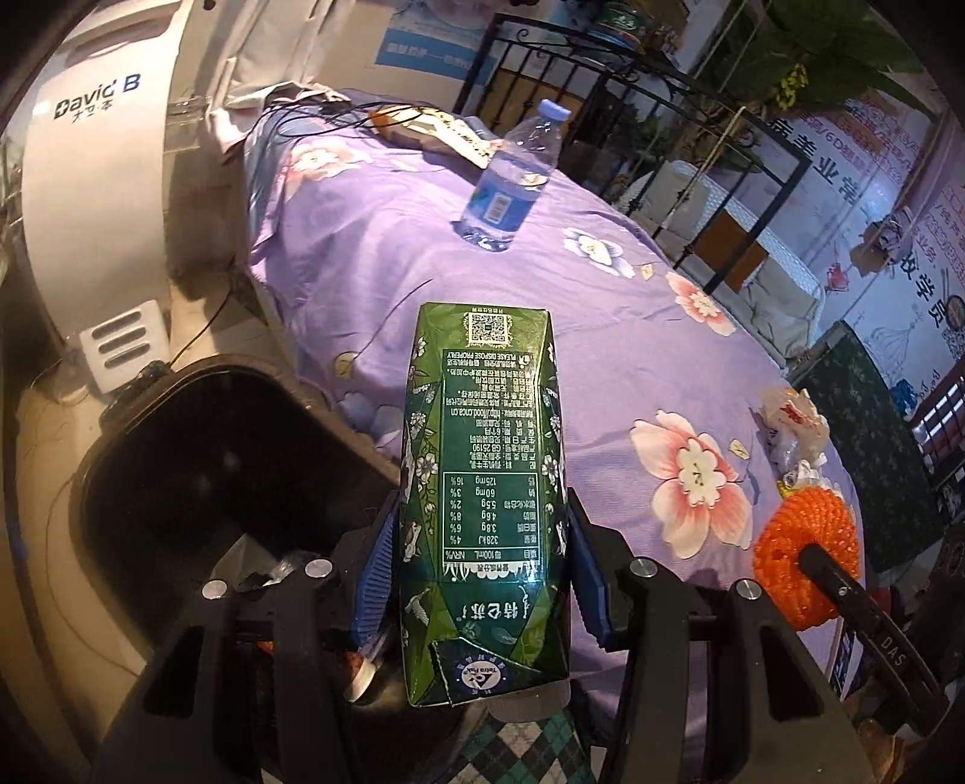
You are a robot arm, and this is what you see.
The open black trash bin at [199, 459] sits toward which compass direction, east or west, if this photo was taken with the camera level and looking south?
[A] east [B] west
[A]
Which way should I slide the picture under the crop box to centre the open black trash bin at [199, 459], right or left?
[A] left [B] right
[B]
